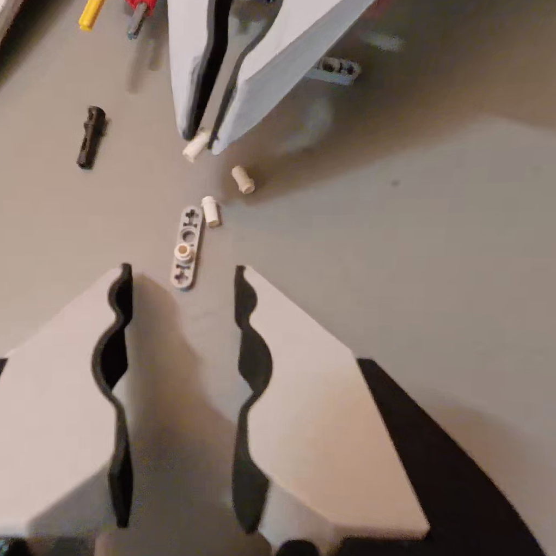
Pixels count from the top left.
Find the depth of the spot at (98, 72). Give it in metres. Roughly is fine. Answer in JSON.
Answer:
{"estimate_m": 0.18}
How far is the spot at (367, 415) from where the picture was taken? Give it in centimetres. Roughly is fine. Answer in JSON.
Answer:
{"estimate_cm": 8}
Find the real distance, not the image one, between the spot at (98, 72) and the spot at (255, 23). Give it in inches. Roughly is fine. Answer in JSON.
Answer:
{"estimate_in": 3}
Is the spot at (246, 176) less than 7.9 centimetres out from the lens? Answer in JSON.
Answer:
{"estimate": false}
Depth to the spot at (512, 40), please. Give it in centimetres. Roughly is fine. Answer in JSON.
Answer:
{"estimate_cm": 20}
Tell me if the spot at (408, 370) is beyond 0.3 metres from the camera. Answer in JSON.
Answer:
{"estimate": false}
